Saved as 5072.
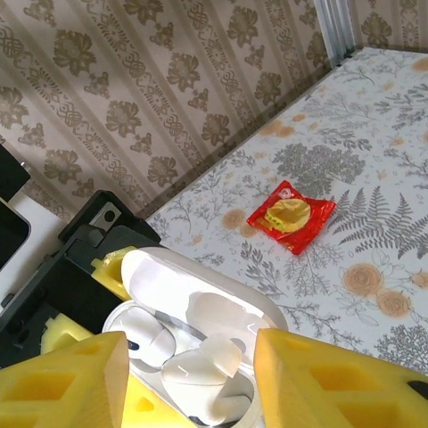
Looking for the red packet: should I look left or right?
Right.
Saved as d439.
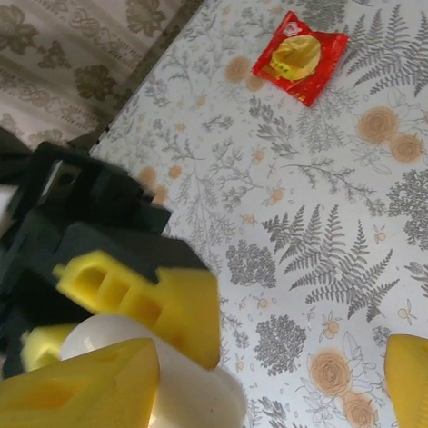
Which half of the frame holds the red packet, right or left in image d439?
Right.
